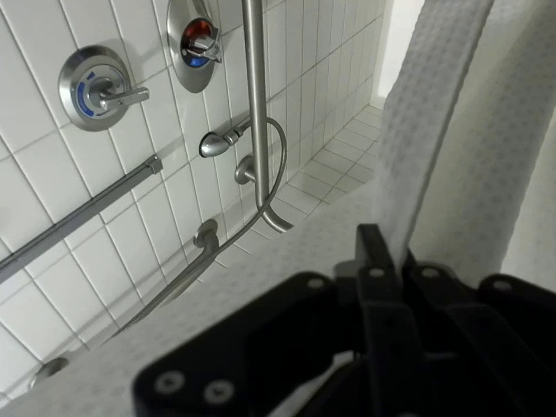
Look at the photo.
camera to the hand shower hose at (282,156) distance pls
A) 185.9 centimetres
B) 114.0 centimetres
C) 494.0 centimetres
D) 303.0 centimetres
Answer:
B
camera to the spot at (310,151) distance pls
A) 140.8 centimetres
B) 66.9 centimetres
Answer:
A
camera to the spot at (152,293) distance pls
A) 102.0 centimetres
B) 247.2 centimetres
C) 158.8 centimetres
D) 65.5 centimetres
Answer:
A
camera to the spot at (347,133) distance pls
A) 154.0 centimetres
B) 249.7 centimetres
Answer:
A
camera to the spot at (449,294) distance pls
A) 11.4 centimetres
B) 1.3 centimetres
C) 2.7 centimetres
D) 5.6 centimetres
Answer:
A
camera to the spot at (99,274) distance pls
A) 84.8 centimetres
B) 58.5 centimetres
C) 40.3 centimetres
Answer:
A
